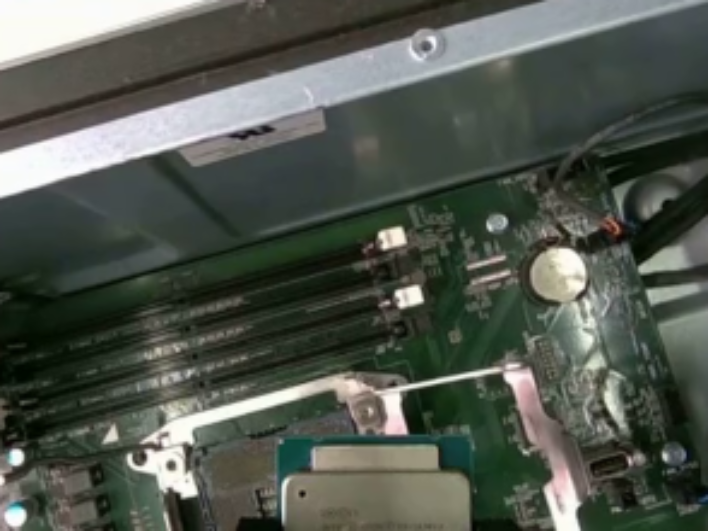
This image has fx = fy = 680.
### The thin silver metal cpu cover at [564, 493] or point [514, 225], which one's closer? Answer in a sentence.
The thin silver metal cpu cover at [564, 493] is the nearer one.

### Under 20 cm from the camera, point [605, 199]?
no

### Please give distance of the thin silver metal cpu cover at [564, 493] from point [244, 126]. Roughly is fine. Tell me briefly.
roughly 15 cm

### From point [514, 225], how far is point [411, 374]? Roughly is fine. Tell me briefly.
Somewhere around 7 cm.

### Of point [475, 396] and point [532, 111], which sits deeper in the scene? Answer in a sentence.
Point [475, 396] is the farther one.

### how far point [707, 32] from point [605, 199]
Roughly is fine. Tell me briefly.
Just about 12 cm.

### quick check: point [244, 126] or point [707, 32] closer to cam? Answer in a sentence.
Point [244, 126] is the nearer one.

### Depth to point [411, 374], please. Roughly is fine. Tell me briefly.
Close to 24 cm.

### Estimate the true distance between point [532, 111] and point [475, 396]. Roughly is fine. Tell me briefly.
Roughly 11 cm in a straight line.

